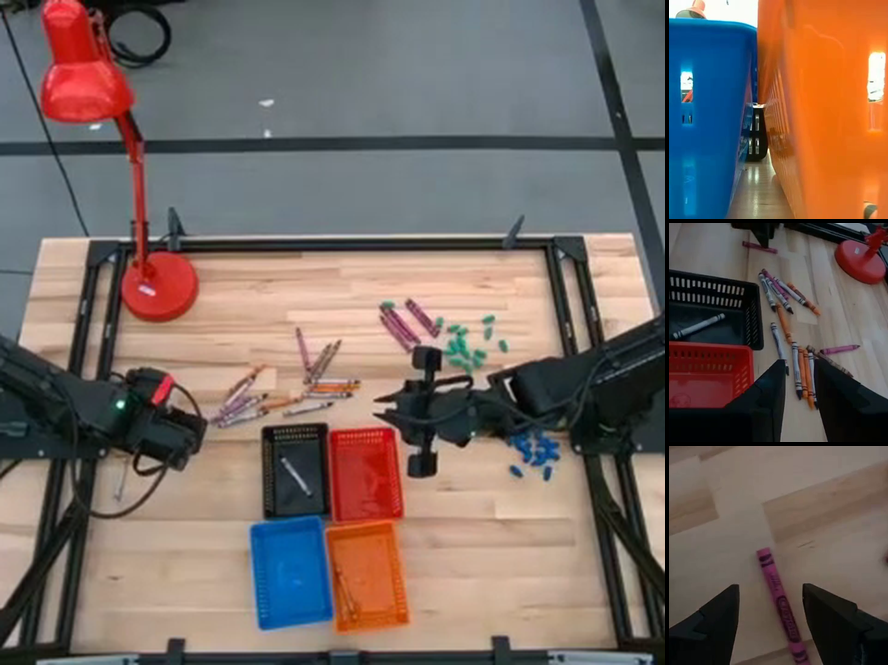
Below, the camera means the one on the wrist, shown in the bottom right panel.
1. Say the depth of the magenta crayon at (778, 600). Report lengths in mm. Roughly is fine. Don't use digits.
One hundred twenty-five millimetres.
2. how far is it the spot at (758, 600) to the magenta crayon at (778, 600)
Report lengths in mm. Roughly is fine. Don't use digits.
Fourteen millimetres.
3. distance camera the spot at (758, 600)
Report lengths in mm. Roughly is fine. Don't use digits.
One hundred twenty-eight millimetres.
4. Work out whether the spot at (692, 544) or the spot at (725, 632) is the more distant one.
The spot at (692, 544).
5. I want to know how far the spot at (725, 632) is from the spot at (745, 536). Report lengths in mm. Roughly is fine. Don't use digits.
Seventy millimetres.
